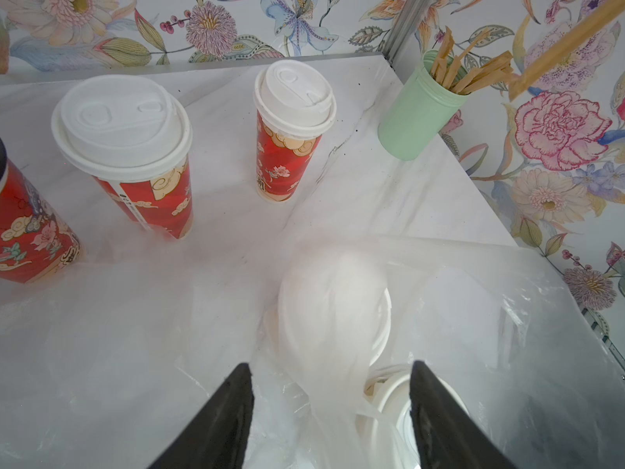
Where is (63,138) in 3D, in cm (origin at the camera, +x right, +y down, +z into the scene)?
(-17.1, -6.2, 19.5)

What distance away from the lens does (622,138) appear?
39.8 cm

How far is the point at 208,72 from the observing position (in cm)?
47.8

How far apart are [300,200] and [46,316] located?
31.8 centimetres

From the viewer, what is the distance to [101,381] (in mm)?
287

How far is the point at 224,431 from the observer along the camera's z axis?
0.243 feet

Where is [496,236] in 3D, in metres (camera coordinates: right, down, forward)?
(0.390, 0.004, 0.524)

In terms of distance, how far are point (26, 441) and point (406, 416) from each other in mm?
341

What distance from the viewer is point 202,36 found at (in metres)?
0.480

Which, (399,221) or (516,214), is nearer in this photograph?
(399,221)

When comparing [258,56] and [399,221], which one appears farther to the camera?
[258,56]

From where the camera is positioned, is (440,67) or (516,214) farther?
(516,214)

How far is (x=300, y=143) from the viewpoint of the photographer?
0.282m

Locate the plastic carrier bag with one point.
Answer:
(529,333)

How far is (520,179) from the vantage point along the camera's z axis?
0.545m

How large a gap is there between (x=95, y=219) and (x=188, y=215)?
0.386 feet

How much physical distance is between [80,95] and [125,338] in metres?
0.228

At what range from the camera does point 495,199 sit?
1.981ft
